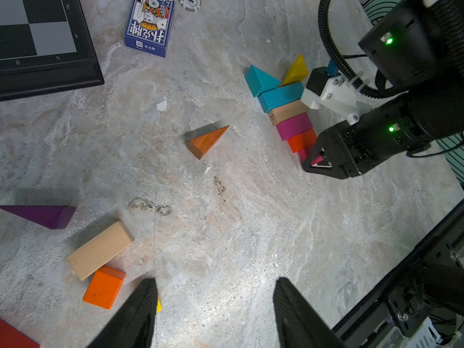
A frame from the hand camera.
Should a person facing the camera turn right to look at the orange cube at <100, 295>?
yes
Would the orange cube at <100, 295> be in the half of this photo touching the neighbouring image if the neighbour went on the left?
yes
